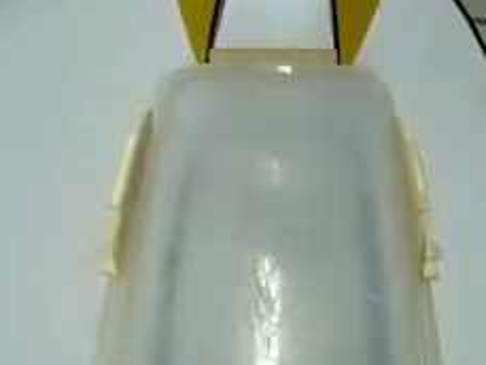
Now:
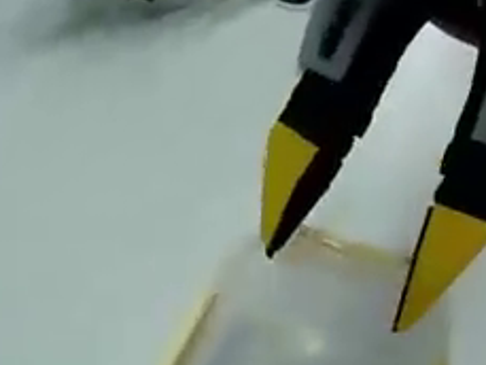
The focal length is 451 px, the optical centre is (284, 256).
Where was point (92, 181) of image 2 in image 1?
[4, 110]
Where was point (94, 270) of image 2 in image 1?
[30, 182]
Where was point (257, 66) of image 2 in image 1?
out of view
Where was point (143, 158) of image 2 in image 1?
[46, 72]
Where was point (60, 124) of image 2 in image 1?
out of view
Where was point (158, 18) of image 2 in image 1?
out of view
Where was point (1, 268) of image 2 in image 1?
out of view
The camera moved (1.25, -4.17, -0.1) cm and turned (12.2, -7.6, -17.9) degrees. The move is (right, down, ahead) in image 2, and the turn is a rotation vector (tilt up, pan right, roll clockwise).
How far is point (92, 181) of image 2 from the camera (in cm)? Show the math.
Match in image 1: (4, 110)
Lens distortion: too large to triangulate
Depth ≈ 32.9 cm
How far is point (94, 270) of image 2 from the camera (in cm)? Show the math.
Match in image 1: (30, 182)
Lens distortion: too large to triangulate
Depth ≈ 27.6 cm
